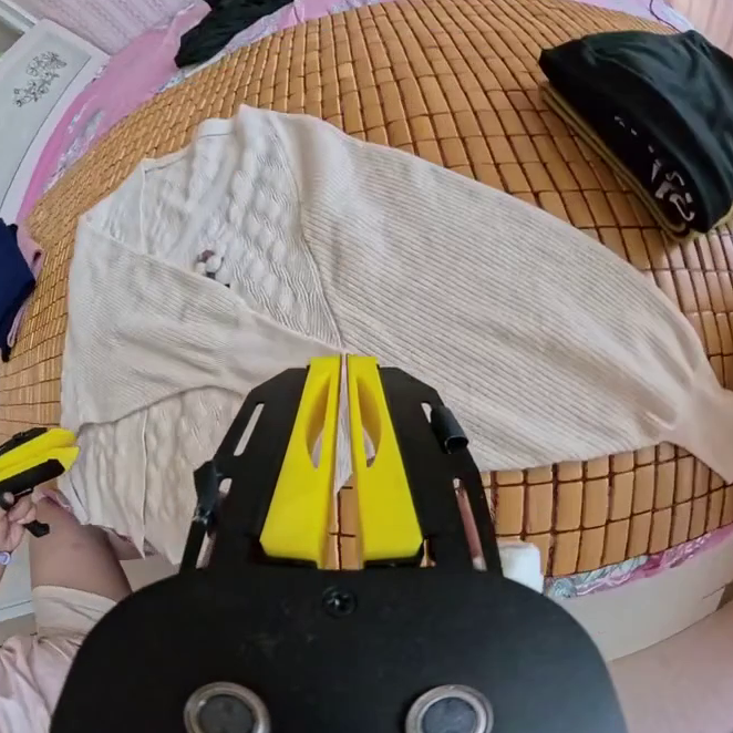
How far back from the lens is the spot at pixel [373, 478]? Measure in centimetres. approx. 7.2 centimetres
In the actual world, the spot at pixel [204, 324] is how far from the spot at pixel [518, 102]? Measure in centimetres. approx. 34.7 centimetres
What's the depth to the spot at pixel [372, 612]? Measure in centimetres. approx. 4.3 centimetres
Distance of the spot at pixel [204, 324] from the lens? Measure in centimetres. approx. 23.2 centimetres
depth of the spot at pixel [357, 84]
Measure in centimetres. approx. 24.7 centimetres
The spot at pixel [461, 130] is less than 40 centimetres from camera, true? yes
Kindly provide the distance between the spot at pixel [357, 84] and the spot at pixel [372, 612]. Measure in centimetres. approx. 39.4 centimetres
